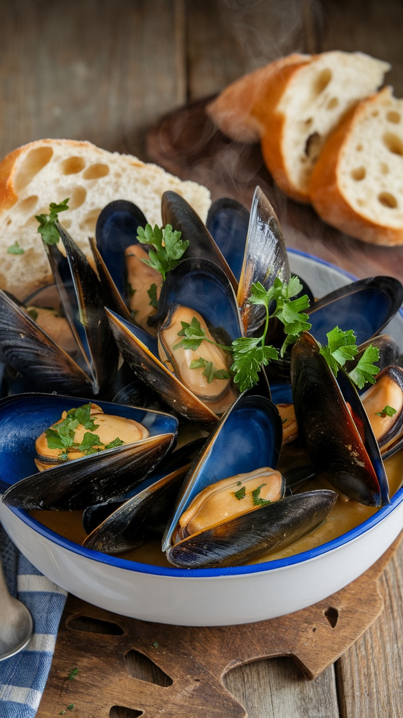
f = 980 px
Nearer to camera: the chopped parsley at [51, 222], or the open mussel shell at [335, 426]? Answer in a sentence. Of the chopped parsley at [51, 222] and the open mussel shell at [335, 426], the one in front from the camera's view is the open mussel shell.
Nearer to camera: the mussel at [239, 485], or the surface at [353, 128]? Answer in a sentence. Of the mussel at [239, 485] and the surface at [353, 128], the one in front from the camera's view is the mussel at [239, 485].
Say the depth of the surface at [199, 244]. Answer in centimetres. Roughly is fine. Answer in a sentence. Relative to the camera, the surface at [199, 244] sits at a depth of 42 cm.
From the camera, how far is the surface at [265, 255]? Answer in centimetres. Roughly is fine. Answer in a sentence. Measured from the camera, the surface at [265, 255] is 42 cm away.
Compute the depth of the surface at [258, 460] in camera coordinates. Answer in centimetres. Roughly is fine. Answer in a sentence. Along the camera's viewing axis, the surface at [258, 460] is 40 cm out.
